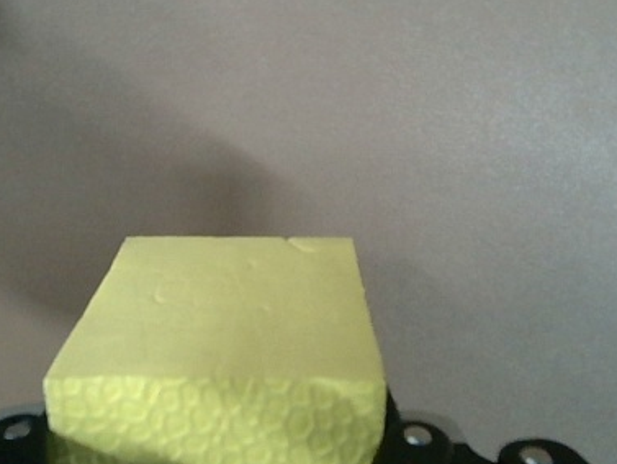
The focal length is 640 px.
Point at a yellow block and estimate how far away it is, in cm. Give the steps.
Position in the image: (215, 384)
Opposite edges: (45, 389), (385, 389)
Apparent size = 385 - 45 = 340 px
Real size ≈ 6.0 cm
Depth = focal length × real size / apparent size = 640 × 6.0 / 340 = 11.3 cm
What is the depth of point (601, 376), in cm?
21.9
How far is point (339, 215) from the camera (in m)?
0.21
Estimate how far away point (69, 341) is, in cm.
12.3
